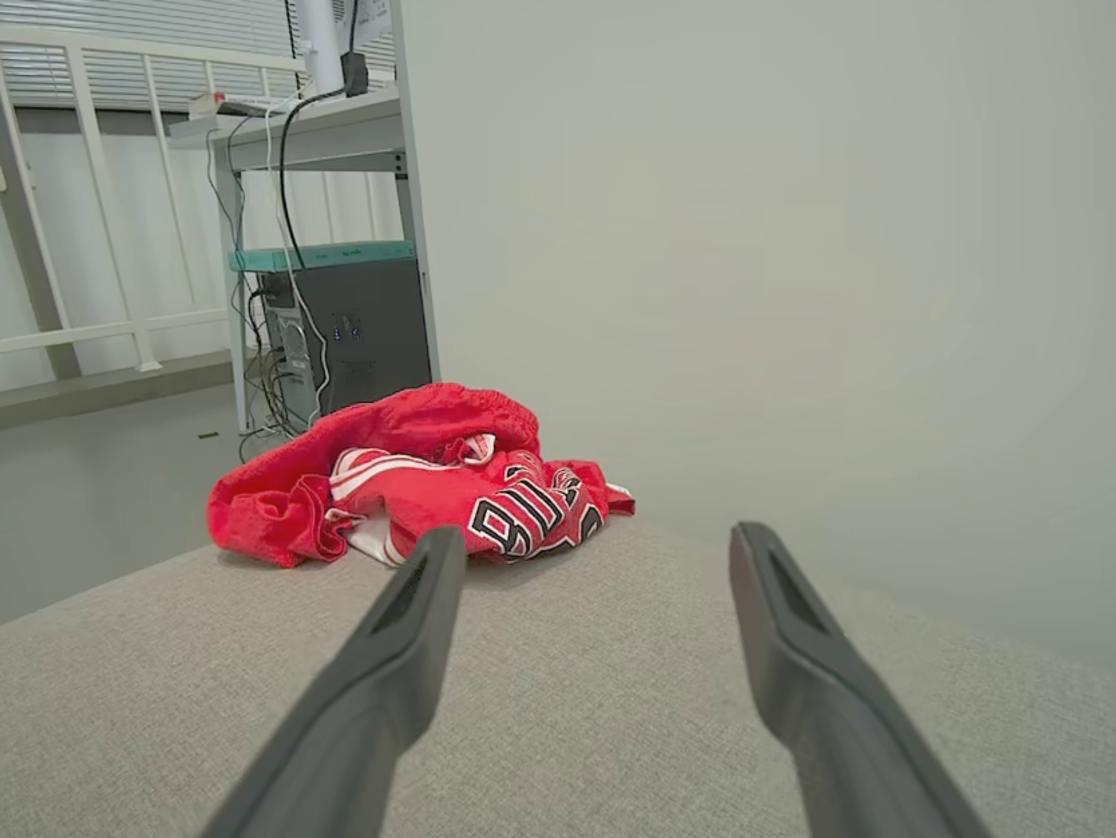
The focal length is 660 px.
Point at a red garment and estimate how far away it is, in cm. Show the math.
Location: (430, 450)
Endpoints: (221, 479), (596, 466)
Span in the image = √((596 − 221)² + (479 − 466)²) = 375 px
Physical span ≈ 27.3 cm
Distance from the camera = focal length × physical span ÷ span in the image = 660 × 27.3 ÷ 375 = 48.0 cm
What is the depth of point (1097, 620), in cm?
54.7
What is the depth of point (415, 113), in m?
0.913
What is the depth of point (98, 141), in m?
2.150
